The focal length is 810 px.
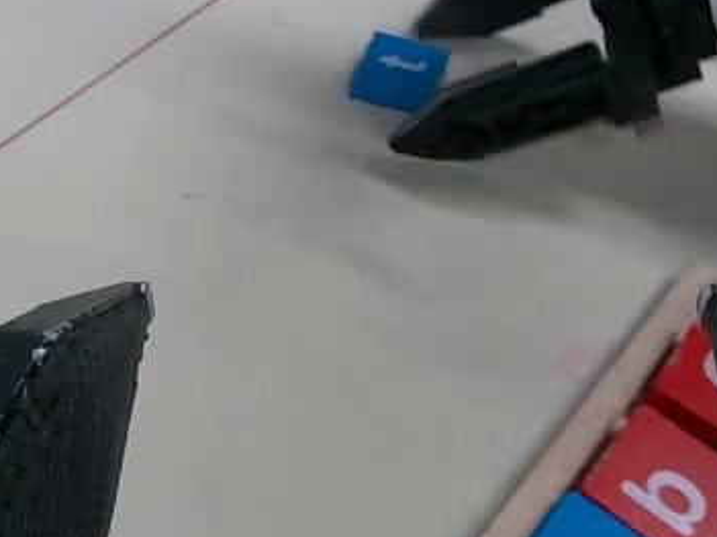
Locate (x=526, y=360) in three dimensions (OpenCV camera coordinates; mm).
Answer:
(46, 25, 224)

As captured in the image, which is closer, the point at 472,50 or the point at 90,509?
the point at 90,509

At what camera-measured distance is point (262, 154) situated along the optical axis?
0.870ft

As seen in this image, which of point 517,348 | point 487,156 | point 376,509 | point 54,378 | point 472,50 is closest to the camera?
point 54,378

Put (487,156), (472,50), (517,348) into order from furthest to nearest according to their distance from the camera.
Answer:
(472,50), (487,156), (517,348)

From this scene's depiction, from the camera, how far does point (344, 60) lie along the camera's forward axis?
295 millimetres

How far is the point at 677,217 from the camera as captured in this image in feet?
0.85

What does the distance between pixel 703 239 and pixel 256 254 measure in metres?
0.14

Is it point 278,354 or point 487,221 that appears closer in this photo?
point 278,354

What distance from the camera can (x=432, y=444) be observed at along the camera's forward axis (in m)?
0.20

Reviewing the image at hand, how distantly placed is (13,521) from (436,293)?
179 millimetres

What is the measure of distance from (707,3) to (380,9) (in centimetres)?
12.9

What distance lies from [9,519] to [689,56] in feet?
0.73

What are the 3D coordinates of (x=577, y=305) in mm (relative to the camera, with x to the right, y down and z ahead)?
(64, 11, 236)

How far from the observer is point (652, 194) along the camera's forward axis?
0.871 ft

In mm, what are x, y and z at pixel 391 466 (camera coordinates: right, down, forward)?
(8, 49, 200)

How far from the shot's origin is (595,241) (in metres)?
0.25

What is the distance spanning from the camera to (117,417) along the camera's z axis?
0.297 feet

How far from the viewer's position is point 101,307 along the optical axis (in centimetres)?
8.5

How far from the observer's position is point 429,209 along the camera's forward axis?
0.26 m

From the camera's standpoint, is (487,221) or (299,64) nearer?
(487,221)

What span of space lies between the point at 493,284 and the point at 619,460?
0.211 feet
